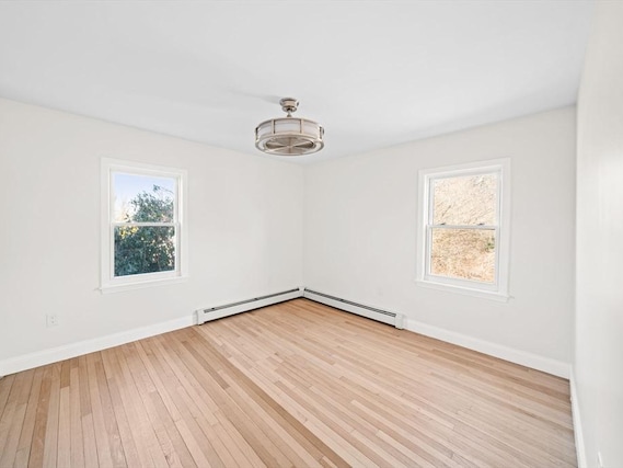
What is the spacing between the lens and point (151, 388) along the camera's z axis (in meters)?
2.39

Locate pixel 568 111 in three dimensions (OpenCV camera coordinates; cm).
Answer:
(234, -112, 263)

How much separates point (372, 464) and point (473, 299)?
2.22 metres

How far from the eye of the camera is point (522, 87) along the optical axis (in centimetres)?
228

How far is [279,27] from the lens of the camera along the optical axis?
1.61 m

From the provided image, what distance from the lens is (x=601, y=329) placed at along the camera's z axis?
1237 mm

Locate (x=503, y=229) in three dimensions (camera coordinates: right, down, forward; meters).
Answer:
(2.02, -0.05, 3.03)

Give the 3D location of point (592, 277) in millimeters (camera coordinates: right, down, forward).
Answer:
(1433, 223, 1476)

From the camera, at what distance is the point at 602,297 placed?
122cm

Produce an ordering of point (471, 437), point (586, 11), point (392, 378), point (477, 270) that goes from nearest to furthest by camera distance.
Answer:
1. point (586, 11)
2. point (471, 437)
3. point (392, 378)
4. point (477, 270)

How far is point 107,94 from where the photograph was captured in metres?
2.40

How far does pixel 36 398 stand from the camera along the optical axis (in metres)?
2.20

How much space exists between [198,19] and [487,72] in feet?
6.49

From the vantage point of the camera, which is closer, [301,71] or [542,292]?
[301,71]

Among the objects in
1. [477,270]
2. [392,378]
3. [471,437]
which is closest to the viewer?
[471,437]

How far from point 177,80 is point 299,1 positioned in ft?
4.03

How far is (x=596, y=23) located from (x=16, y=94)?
4111 millimetres

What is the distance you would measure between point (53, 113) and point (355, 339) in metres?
4.03

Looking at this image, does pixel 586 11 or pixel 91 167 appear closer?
pixel 586 11

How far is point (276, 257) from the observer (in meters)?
4.90

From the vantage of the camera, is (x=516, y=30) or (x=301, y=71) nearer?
(x=516, y=30)

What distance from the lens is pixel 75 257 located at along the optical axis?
2.88 meters

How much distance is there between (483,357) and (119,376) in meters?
3.62
